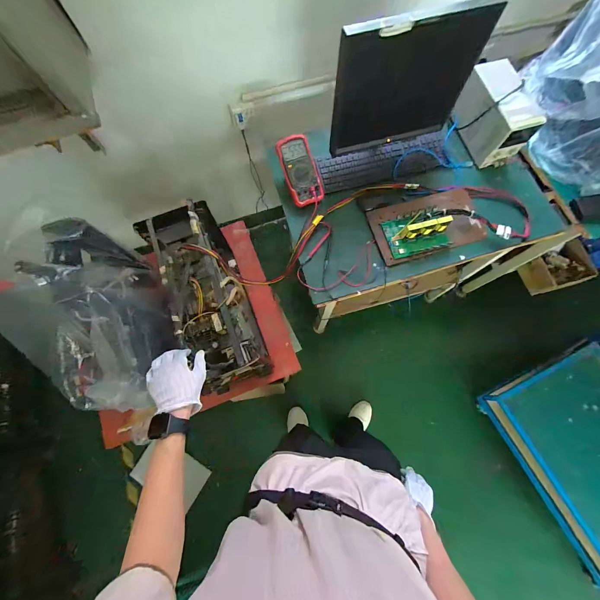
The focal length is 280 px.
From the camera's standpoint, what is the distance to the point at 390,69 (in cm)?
74.8

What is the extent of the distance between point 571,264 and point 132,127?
2.02 m

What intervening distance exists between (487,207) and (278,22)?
118.0cm

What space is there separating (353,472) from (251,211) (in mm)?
1569

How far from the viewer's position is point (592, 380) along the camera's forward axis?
1.24 meters

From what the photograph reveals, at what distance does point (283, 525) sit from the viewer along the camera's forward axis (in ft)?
1.26

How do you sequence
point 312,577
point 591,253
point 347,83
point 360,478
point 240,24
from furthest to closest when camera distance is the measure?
point 240,24 > point 591,253 > point 347,83 > point 360,478 > point 312,577

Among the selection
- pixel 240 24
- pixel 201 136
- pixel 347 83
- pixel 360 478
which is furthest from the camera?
pixel 201 136

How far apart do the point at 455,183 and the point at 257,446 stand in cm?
147.3

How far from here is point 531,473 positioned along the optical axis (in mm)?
1274

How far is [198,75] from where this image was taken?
1.30m

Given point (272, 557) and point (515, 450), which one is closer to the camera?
point (272, 557)

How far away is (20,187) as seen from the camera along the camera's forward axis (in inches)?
31.89

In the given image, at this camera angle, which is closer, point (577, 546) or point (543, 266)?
point (543, 266)

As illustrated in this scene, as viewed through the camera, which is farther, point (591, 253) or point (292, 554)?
point (591, 253)

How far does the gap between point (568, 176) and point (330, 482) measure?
110.8 centimetres

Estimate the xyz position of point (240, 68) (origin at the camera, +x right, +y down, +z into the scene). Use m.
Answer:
(-0.283, -1.095, 1.316)

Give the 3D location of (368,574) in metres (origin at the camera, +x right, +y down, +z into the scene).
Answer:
(0.076, 0.307, 0.311)

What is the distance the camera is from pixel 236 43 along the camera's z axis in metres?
1.25

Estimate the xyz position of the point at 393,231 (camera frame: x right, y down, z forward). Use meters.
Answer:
(0.281, -0.207, 0.836)

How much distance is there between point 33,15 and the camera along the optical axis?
56.6 centimetres

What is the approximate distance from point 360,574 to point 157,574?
9.38 inches

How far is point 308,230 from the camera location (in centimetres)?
83.5
